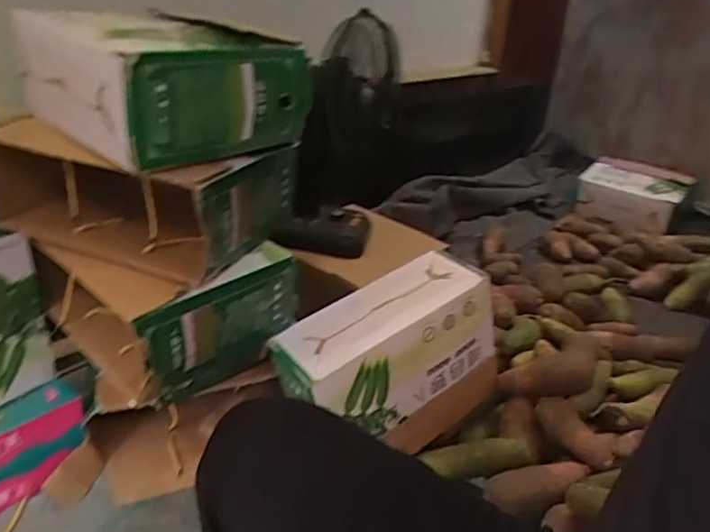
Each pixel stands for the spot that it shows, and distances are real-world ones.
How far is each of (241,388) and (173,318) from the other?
351 mm

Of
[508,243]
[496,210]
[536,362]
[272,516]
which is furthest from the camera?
[496,210]

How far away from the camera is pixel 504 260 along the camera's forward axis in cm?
174.1

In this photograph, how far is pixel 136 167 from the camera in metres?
0.689

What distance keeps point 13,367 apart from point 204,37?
591mm

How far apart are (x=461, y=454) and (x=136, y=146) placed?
710mm

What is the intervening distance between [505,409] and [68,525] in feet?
2.546

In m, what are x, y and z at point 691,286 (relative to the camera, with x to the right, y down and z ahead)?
(0.936, 0.056, 1.598)

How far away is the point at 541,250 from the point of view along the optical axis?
1959mm

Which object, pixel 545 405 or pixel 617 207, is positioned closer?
pixel 545 405

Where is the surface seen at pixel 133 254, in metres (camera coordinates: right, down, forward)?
(-0.310, -0.016, 0.806)

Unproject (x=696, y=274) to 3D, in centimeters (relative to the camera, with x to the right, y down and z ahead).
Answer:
(95.9, 2.4, 161.4)

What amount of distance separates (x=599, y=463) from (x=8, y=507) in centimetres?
94.7

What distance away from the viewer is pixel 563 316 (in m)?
1.345

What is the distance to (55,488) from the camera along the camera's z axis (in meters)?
0.917

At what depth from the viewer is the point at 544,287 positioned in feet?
5.061

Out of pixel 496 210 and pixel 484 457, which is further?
pixel 496 210

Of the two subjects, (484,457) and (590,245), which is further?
(590,245)

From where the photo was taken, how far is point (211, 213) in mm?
717

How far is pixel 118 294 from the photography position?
0.746 metres

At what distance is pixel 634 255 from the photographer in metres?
1.806

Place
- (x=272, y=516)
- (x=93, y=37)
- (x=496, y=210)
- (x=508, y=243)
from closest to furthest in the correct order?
(x=272, y=516), (x=93, y=37), (x=508, y=243), (x=496, y=210)

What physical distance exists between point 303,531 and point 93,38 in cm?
59.6
